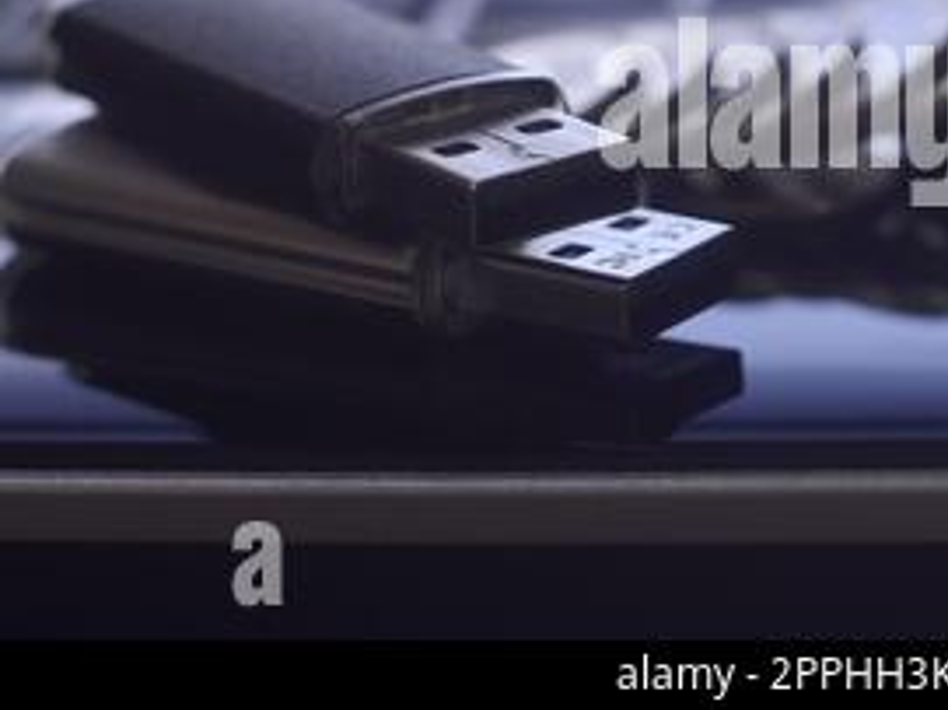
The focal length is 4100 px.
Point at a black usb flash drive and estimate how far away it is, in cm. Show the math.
Location: (327, 99)
Edge pixels: (47, 8), (627, 197)
Span in pixels = √((627 − 47)² + (197 − 8)²) = 610 px
Actual span ≈ 4.2 cm
Distance from the camera = focal length × actual span / span in pixels = 4100 × 4.2 / 610 = 28.2 cm
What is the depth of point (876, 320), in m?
0.287
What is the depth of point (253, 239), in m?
0.279
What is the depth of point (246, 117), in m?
0.279
